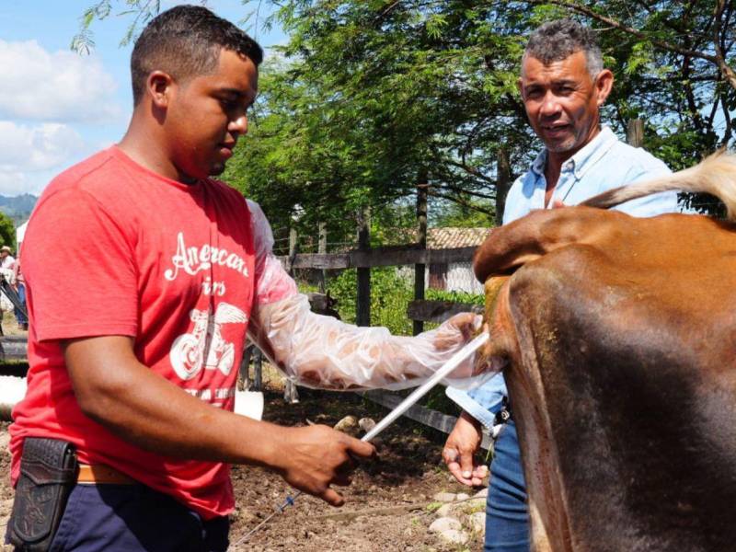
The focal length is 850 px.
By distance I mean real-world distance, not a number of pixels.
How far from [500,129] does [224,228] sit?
540 centimetres

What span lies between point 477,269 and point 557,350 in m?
0.34

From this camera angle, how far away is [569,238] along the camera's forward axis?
1.66 metres

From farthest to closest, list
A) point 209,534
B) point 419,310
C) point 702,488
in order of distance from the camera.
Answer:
point 419,310 → point 209,534 → point 702,488

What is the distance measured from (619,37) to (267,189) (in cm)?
393

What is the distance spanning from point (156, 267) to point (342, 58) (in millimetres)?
5157

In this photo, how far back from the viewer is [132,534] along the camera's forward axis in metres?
2.13

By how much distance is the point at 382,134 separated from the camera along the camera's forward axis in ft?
24.0

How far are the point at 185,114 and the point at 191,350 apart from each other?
24.4 inches

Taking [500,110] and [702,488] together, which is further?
[500,110]

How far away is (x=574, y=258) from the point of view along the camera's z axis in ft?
5.12

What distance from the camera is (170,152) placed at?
2281 mm

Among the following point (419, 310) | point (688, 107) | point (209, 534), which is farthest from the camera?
point (419, 310)

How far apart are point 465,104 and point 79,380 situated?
5.50 m

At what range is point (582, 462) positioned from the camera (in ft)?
5.02

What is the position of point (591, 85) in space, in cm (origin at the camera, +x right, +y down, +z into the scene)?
(81, -69, 308)

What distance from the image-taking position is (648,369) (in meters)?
1.45

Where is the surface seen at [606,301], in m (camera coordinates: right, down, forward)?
(0.42, 0.04, 1.51)

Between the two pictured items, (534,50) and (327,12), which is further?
(327,12)

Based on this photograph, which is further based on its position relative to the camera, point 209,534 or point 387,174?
point 387,174

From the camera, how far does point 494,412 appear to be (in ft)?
10.2

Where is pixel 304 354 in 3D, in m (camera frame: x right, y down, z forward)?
(-0.21, 0.25, 2.75)

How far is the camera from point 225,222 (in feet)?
8.02
